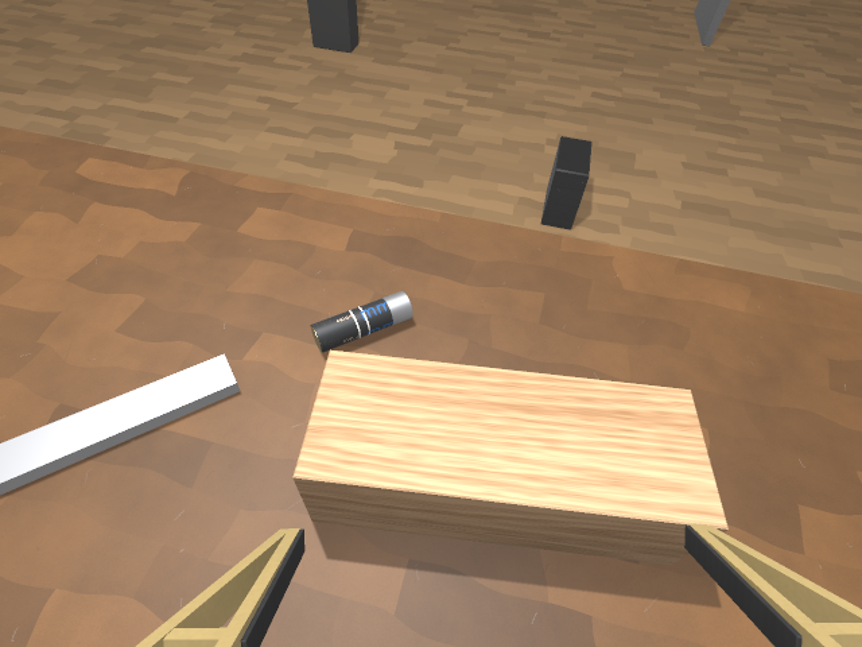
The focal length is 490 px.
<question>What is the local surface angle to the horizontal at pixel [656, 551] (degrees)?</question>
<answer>90°</answer>
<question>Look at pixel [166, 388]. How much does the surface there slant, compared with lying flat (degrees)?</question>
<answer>0°</answer>
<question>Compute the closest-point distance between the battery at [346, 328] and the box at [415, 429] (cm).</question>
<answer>4 centimetres</answer>
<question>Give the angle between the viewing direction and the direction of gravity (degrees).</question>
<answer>39°</answer>
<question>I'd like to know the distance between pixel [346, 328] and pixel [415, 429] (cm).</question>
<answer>12 centimetres</answer>
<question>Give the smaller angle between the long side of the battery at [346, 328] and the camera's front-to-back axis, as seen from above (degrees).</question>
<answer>58°</answer>
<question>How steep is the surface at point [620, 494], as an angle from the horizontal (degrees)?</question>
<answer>0°</answer>
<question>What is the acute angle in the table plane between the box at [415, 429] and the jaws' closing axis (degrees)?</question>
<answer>6°</answer>
